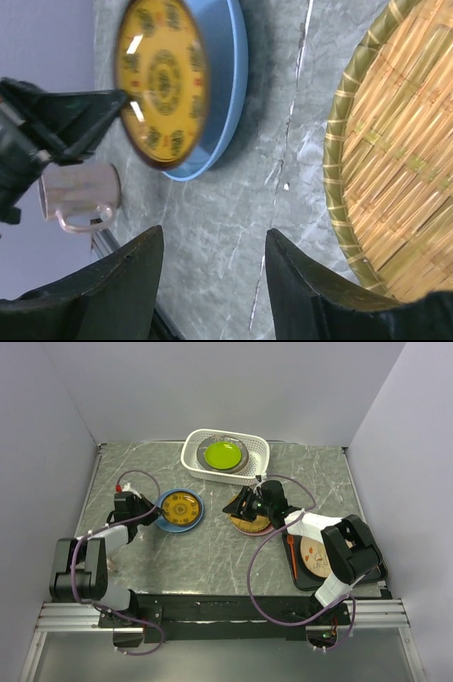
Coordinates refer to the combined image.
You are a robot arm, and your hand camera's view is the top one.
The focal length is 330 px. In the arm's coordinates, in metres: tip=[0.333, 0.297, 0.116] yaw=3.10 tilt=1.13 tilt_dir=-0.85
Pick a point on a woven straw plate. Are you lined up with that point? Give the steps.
Woven straw plate: at (421, 154)
Going straight down, the gripper lands at: (352, 209)
Error right in the picture ≈ 0.049 m
Error up in the picture ≈ 0.036 m
Picture right, in the arm's axes = (cos(yaw), sin(yaw)) = (cos(3.10), sin(3.10)) = (-0.999, 0.042)
Picture up, in the arm's axes = (-sin(yaw), cos(yaw)) = (-0.042, -0.999)
Move = error right * picture right + error up * picture up = 0.049 * (-0.999, 0.042) + 0.036 * (-0.042, -0.999) = (-0.050, -0.034) m
New position = tip + move = (0.333, 0.297) + (-0.050, -0.034) = (0.283, 0.263) m
Distance to move = sqrt((-0.050)^2 + (-0.034)^2) = 0.060 m
Lined up (within 0.02 m)? 0.060 >= 0.02, so no
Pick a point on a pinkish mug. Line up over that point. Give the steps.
Pinkish mug: at (78, 197)
Going straight down, the gripper lands at: (352, 209)
Error right in the picture ≈ -0.437 m
Error up in the picture ≈ -0.047 m (as if seen from straight overhead; perspective puts the point's pixel above the landing spot)
Picture right, in the arm's axes = (cos(yaw), sin(yaw)) = (cos(3.10), sin(3.10)) = (-0.999, 0.042)
Picture up, in the arm's axes = (-sin(yaw), cos(yaw)) = (-0.042, -0.999)
Move = error right * picture right + error up * picture up = -0.437 * (-0.999, 0.042) + (-0.047) * (-0.042, -0.999) = (0.439, 0.029) m
New position = tip + move = (0.333, 0.297) + (0.439, 0.029) = (0.772, 0.326) m
Distance to move = sqrt(0.439^2 + 0.029^2) = 0.440 m
Lined up before moving (within 0.02 m)? 0.440 >= 0.02, so no
